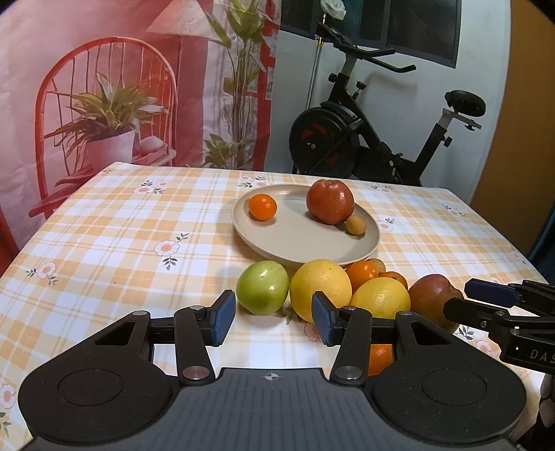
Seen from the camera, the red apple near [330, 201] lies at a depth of 343 millimetres.
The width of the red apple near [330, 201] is 67 millimetres.
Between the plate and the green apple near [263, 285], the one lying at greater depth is the plate.
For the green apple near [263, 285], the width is 43 millimetres.
